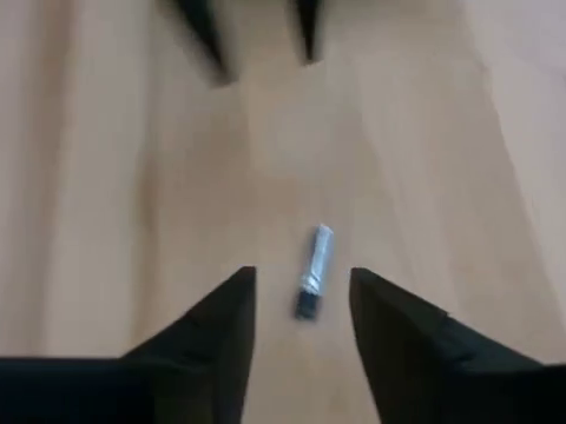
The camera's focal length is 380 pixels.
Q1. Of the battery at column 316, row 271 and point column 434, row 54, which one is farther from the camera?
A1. Point column 434, row 54.

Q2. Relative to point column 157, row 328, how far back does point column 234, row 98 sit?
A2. Approx. 4.3 cm.

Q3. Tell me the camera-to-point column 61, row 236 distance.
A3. Approx. 18.1 cm.

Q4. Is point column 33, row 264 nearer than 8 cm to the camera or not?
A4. No.

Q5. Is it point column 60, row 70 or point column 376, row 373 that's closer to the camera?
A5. Point column 376, row 373.

